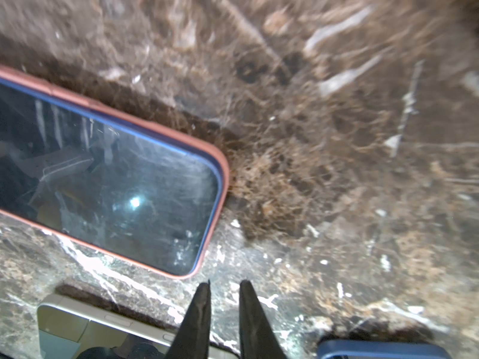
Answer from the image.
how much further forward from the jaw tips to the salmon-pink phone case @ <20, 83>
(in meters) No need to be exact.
0.03 m.
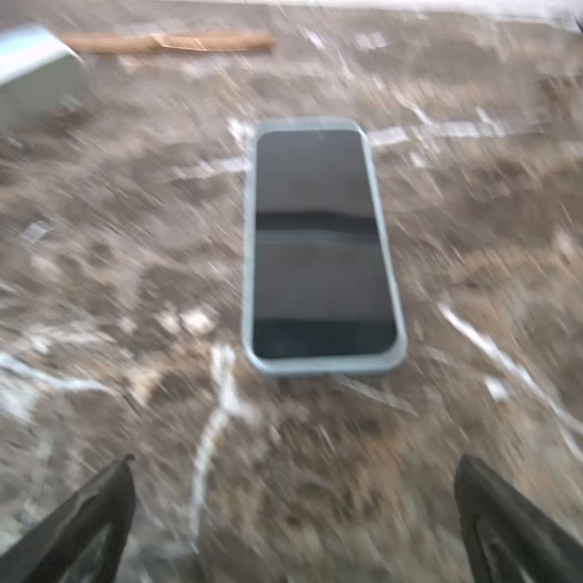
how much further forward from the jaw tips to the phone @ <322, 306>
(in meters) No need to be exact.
0.08 m.
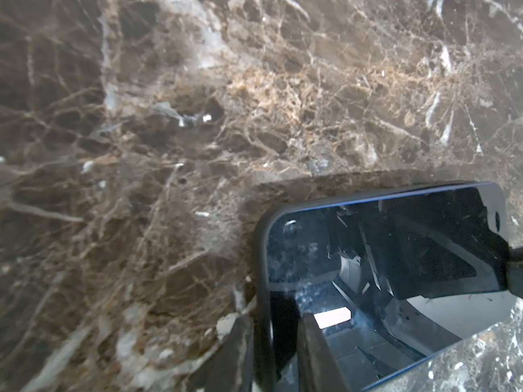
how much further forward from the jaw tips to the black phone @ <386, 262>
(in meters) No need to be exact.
0.03 m.
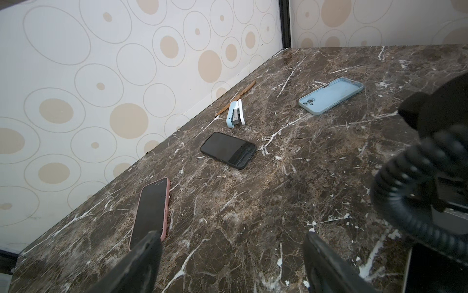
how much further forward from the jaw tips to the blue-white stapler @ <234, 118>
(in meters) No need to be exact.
0.39 m.
